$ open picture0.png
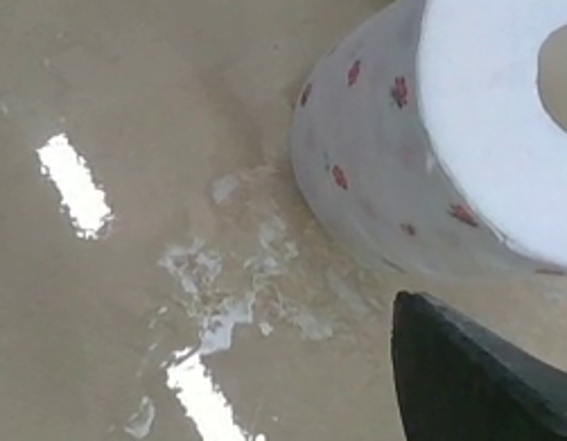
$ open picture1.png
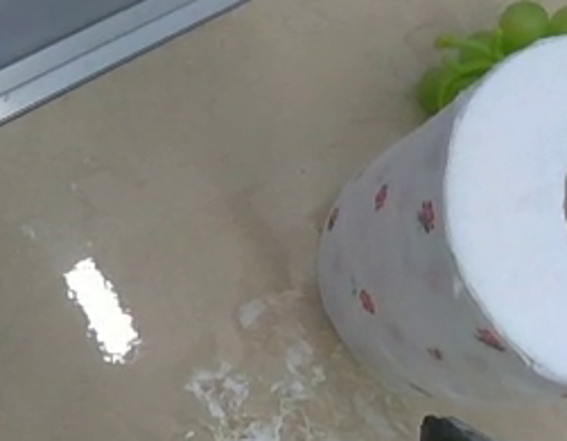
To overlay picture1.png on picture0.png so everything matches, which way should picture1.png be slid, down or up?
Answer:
up
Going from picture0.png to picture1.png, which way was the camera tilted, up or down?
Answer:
up
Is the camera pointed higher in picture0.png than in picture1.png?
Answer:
no
